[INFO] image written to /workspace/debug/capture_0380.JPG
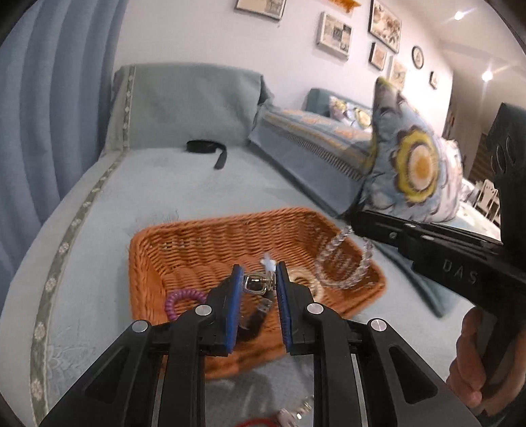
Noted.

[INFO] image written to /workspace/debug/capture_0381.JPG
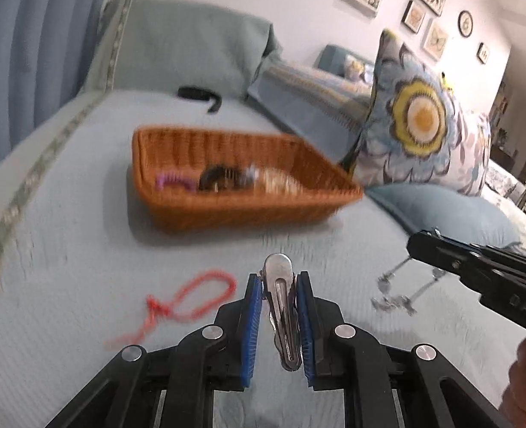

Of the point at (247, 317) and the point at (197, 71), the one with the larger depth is the point at (197, 71).
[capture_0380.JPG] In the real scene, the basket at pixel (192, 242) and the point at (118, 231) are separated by seventeen centimetres, point to point.
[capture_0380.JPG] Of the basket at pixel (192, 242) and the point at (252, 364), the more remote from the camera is the basket at pixel (192, 242).
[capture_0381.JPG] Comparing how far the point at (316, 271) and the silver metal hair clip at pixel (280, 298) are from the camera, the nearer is the silver metal hair clip at pixel (280, 298).
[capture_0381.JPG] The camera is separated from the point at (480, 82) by one hundred ninety-two centimetres.
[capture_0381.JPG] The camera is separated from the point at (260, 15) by one hundred eleven centimetres.
